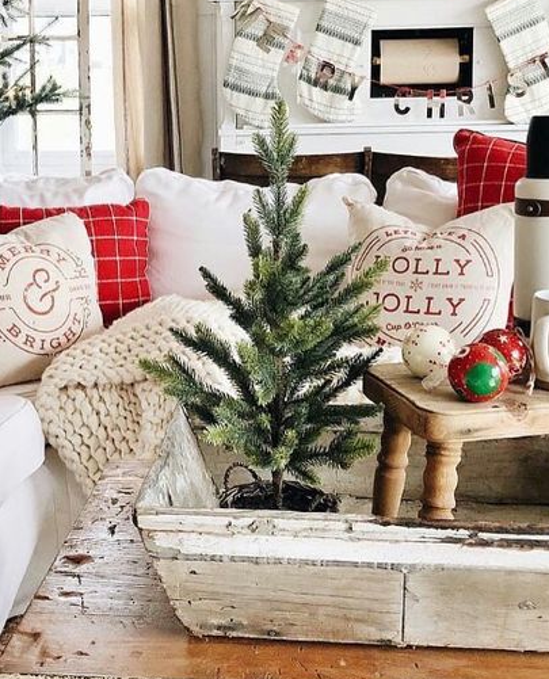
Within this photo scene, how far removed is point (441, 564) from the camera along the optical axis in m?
0.92

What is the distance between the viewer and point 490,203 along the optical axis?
230 centimetres

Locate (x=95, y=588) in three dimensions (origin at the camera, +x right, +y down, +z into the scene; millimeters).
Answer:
(-190, 262, 1099)

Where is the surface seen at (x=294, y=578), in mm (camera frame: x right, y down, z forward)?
(17, 212, 942)

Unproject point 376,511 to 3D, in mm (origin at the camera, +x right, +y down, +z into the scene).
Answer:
(134, 228, 1414)

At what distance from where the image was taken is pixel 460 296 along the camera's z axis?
2063 millimetres

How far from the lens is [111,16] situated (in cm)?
440

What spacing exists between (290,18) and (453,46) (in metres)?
0.67

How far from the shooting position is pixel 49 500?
2010mm

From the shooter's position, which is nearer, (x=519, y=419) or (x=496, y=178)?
(x=519, y=419)

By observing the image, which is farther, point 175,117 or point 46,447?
point 175,117

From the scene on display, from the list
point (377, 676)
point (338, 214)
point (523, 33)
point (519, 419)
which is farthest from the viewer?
point (523, 33)

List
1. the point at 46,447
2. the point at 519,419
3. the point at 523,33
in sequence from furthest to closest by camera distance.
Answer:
the point at 523,33 > the point at 46,447 > the point at 519,419

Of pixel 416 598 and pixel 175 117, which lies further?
pixel 175 117

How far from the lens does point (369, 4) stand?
3983 mm

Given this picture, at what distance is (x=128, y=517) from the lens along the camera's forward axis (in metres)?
1.31

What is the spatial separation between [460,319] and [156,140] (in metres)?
2.70

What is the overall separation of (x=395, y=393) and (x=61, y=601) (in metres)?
0.47

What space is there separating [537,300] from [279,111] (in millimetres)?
371

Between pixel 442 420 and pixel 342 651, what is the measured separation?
0.30m

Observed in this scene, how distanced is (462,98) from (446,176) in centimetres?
86

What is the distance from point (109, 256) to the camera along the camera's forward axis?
2374 millimetres

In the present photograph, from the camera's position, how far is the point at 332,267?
1.13 meters
